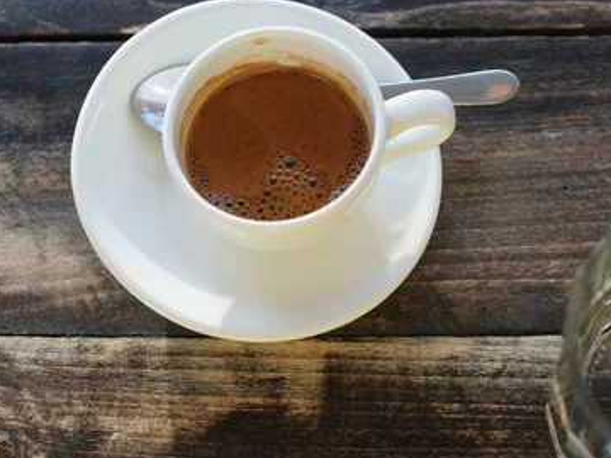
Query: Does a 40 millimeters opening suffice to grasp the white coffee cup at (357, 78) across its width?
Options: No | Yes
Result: No
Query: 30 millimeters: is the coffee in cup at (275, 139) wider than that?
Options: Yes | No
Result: Yes
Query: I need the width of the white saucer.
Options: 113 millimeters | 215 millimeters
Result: 113 millimeters
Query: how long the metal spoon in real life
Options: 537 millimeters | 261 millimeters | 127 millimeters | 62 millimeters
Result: 127 millimeters
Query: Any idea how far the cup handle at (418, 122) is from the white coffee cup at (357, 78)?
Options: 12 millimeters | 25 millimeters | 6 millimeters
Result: 25 millimeters
